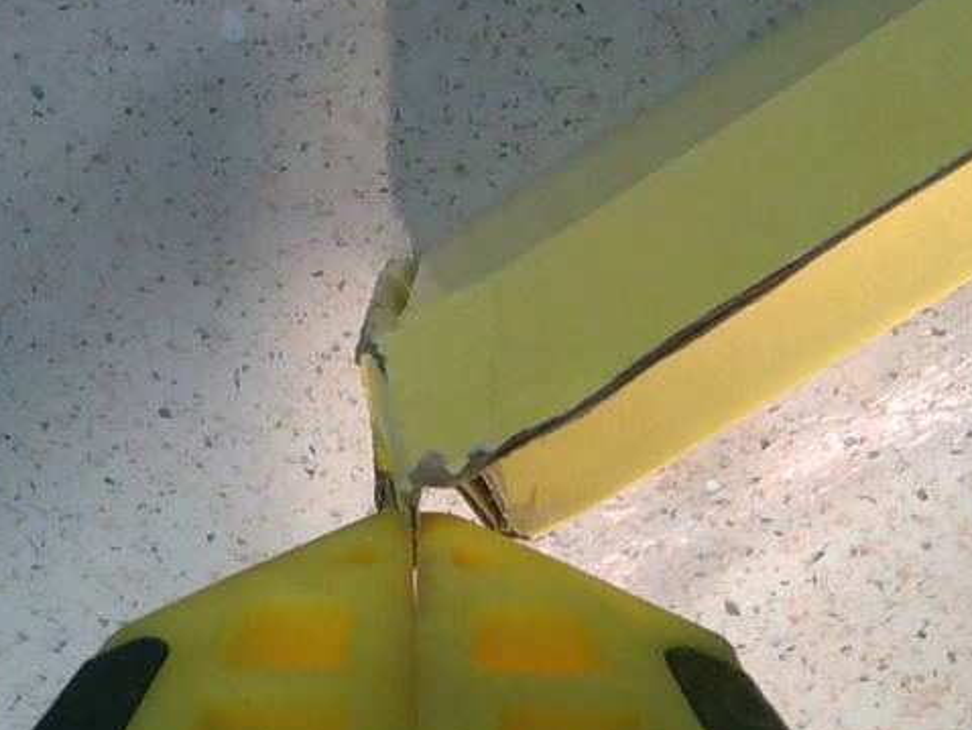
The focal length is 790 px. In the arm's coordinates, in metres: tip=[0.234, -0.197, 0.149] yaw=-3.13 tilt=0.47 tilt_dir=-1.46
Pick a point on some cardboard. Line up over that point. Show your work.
Cardboard: pixel (832, 179)
Where the gripper would land: (443, 384)
Error right in the picture ≈ 0.050 m
Error up in the picture ≈ 0.044 m
Picture right, in the arm's axes = (cos(yaw), sin(yaw)) = (cos(-3.13), sin(-3.13)) = (-1.000, -0.012)
Picture up, in the arm's axes = (-sin(yaw), cos(yaw)) = (0.012, -1.000)
Move = error right · picture right + error up · picture up = 0.050 · (-1.000, -0.012) + 0.044 · (0.012, -1.000) = (-0.049, -0.045) m
Goal = tip + move = (0.234, -0.197) + (-0.049, -0.045) = (0.185, -0.242) m
Distance to move = √((-0.049)² + (-0.045)²) = 0.067 m
Already lined up (within 0.02 m)? 0.067 ≥ 0.02, so no
